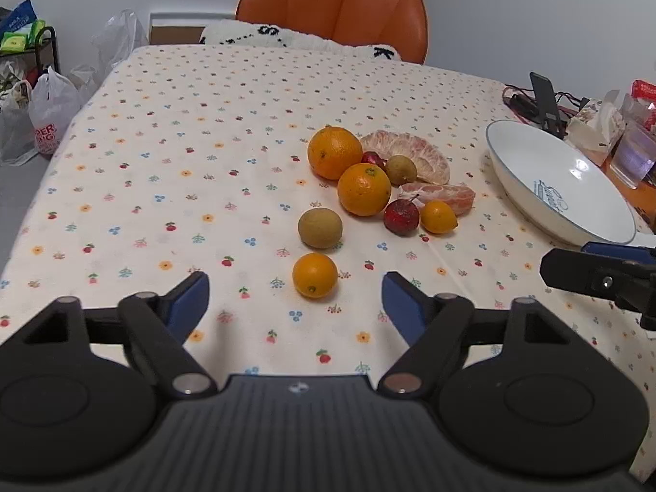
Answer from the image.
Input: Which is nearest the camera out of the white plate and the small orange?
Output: The small orange
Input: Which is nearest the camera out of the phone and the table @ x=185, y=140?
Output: The table
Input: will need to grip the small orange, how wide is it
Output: 1.0 inches
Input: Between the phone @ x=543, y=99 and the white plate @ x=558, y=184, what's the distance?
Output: 9.2 inches
